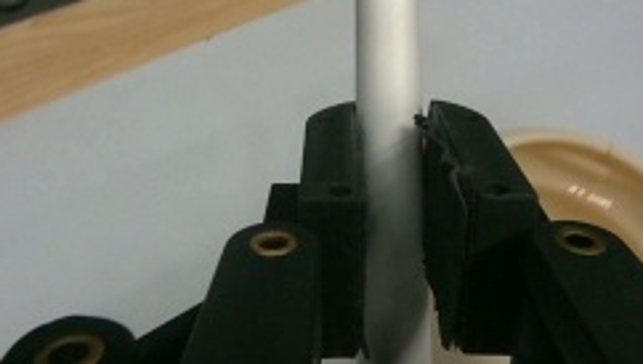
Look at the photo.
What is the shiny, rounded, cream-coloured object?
It looks like a cream-coloured bowl or dish, only partly in view.

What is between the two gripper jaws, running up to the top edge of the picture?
A plain white rod or tube.

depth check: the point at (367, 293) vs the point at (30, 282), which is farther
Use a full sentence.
When the point at (367, 293) and the point at (30, 282) are compared by camera distance, the farther is the point at (30, 282).

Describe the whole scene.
A black gripper with brass-coloured rings at its joints has its jaws on either side of an upright white cylinder. Behind it is a pale grey-white surface with a strip of light wood at the upper left. Part of a cream-coloured, bowl-like object shows on the right.

